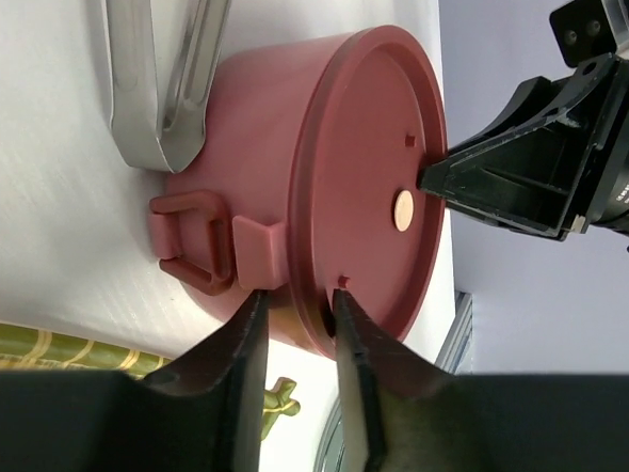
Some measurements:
I want to know how far the spot at (x=60, y=71) is from the camera. I need it in cm. Round it.
Answer: 13 centimetres
Compare the depth of the spot at (x=172, y=335) and the spot at (x=450, y=98); which is closer to the camera?
Answer: the spot at (x=172, y=335)
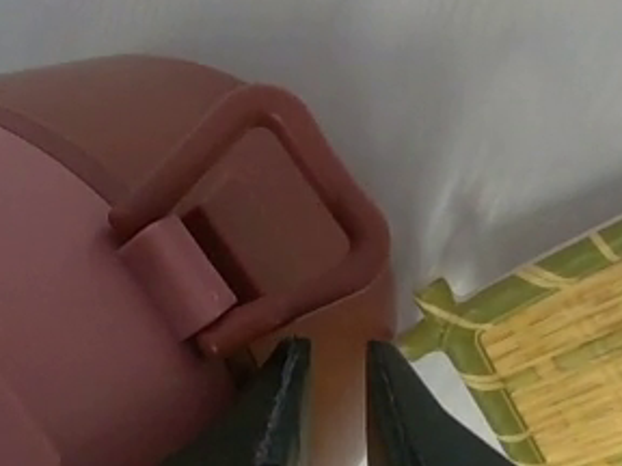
I want to know how far the spot at (x=355, y=9) is from the camera. I need it in cm. Round it.
Answer: 22 centimetres
Compare the depth of the spot at (x=186, y=451) and the spot at (x=245, y=171); which is closer to the camera?
Answer: the spot at (x=186, y=451)
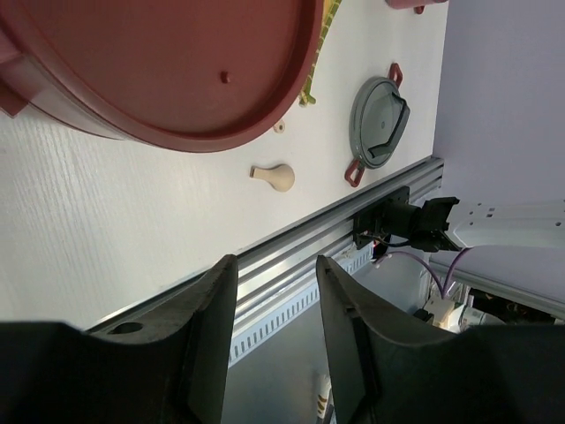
I want to know how far the spot at (x=56, y=159) is from the camera. I need it in cm. Round it.
Answer: 25 centimetres
Compare the depth of the spot at (x=546, y=175) and the spot at (x=8, y=185); which is closer to the camera?
Answer: the spot at (x=8, y=185)
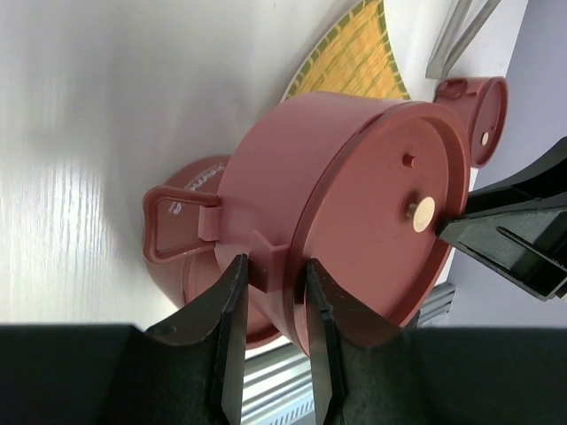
I want to know how far the spot at (x=382, y=158) is from the camera. I need it in cm. Round it.
Answer: 17 centimetres
Compare the depth of the spot at (x=365, y=41) and the spot at (x=299, y=75); which is closer to the camera?
Answer: the spot at (x=299, y=75)
